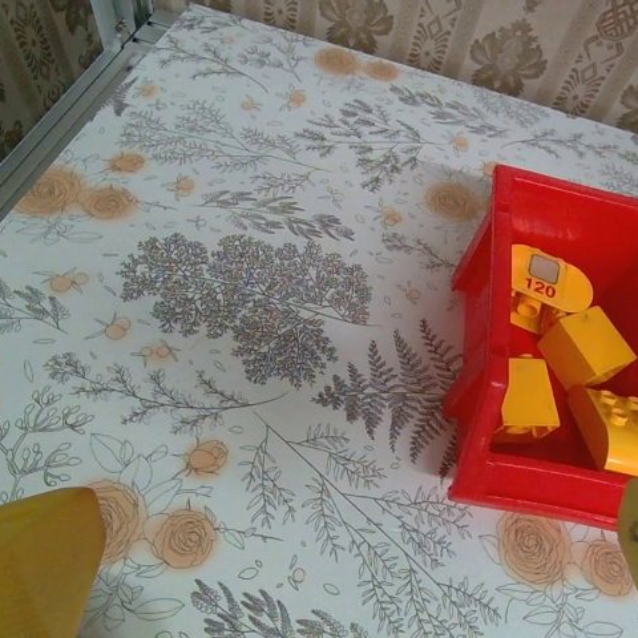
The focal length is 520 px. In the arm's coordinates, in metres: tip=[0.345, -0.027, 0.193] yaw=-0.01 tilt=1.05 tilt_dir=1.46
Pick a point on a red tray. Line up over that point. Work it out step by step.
Red tray: at (636, 249)
Spot straight below the gripper: (294, 604)
Error right in the image ~ 0.198 m
Error up in the image ~ 0.190 m
Image right, in the arm's axes = (cos(yaw), sin(yaw)) = (cos(-0.01), sin(-0.01)) = (1.000, -0.010)
Image up, in the arm's axes = (-sin(yaw), cos(yaw)) = (0.010, 1.000)
Move = error right * image right + error up * image up = 0.198 * (1.000, -0.010) + 0.190 * (0.010, 1.000) = (0.200, 0.188) m
Target = tip + move = (0.345, -0.027) + (0.200, 0.188) = (0.545, 0.161) m
Length of the move = sqrt(0.200**2 + 0.188**2) = 0.274 m
Lined up before moving (within 0.02 m)? 0.274 >= 0.02, so no
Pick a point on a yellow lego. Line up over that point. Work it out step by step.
Yellow lego: at (625, 439)
Spot straight below the gripper: (294, 604)
Error right in the image ~ 0.158 m
Error up in the image ~ 0.069 m
Image right, in the arm's axes = (cos(yaw), sin(yaw)) = (cos(-0.01), sin(-0.01)) = (1.000, -0.010)
Image up, in the arm's axes = (-sin(yaw), cos(yaw)) = (0.010, 1.000)
Move = error right * image right + error up * image up = 0.158 * (1.000, -0.010) + 0.069 * (0.010, 1.000) = (0.159, 0.067) m
Target = tip + move = (0.345, -0.027) + (0.159, 0.067) = (0.504, 0.040) m
Length of the move = sqrt(0.159**2 + 0.067**2) = 0.173 m
Lined up before moving (within 0.02 m)? 0.173 >= 0.02, so no
